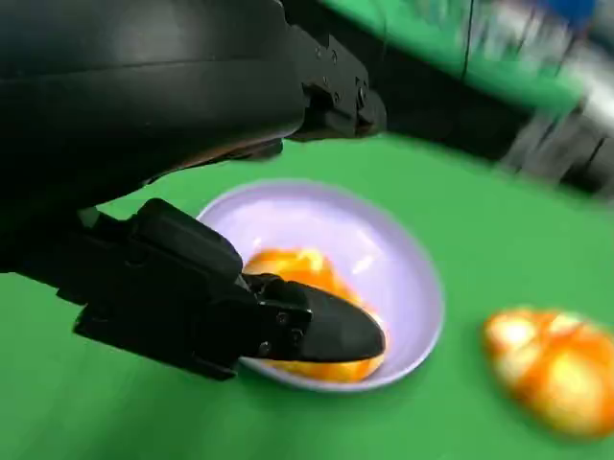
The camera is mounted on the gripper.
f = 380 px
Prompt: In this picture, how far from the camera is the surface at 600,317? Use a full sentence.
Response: Relative to the camera, the surface at 600,317 sits at a depth of 36.1 centimeters.

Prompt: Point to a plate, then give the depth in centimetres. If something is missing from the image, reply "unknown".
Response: 393,269, 32.7 centimeters

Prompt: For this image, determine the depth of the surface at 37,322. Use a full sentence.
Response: The distance between the lens and the surface at 37,322 is 22.0 centimeters.

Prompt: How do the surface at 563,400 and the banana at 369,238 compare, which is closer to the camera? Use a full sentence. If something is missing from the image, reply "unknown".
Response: unknown

